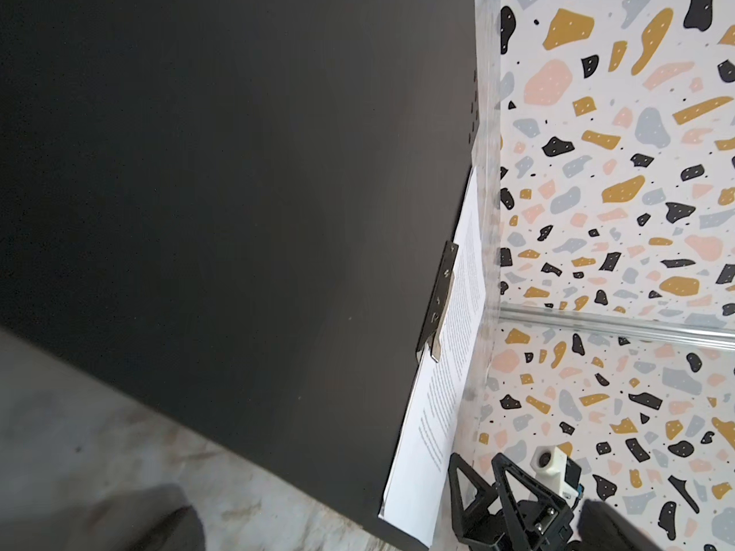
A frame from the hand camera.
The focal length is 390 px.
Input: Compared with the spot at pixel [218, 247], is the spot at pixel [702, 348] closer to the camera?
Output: No.
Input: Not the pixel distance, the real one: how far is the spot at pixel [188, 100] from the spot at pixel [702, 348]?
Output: About 101.1 cm.
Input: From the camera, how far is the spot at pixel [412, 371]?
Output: About 24.8 cm.
